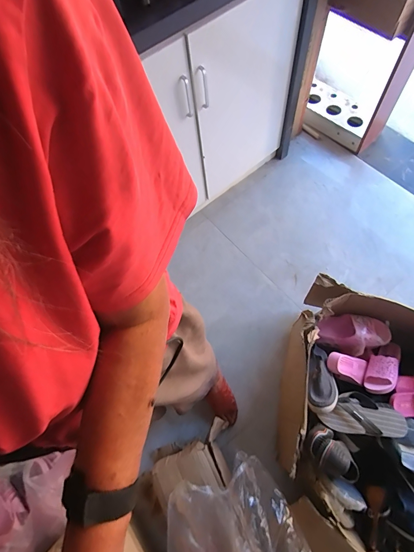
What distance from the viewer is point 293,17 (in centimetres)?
114.3

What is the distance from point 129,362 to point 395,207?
158.7 cm

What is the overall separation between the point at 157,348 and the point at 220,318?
1.050 m

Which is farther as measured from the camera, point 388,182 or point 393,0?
point 388,182

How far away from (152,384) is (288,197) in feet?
4.636

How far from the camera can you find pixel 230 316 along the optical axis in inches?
52.25

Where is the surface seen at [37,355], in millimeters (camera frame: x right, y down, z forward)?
(-104, 49, 193)

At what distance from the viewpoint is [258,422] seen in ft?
3.843

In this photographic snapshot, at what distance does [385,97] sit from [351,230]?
2.056ft

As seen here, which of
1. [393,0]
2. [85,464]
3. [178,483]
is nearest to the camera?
[85,464]

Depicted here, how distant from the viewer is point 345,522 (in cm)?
91.5

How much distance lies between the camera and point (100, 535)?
0.244m

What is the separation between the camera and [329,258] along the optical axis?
1386mm

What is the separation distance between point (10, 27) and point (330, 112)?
1863mm

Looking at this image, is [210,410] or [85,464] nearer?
[85,464]

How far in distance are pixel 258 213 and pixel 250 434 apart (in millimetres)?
953

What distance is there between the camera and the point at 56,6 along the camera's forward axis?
0.117 meters

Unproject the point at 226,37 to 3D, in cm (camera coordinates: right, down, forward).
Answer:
(8.7, -108.6, 143.6)

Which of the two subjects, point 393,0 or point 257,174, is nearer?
point 393,0

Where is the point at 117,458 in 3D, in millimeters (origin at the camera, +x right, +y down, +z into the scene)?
(-73, 149, 258)

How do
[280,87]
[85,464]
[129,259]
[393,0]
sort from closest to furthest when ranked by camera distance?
[129,259] < [85,464] < [393,0] < [280,87]

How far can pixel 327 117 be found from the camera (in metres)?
1.637

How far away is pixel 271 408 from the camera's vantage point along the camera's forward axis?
117.7 cm
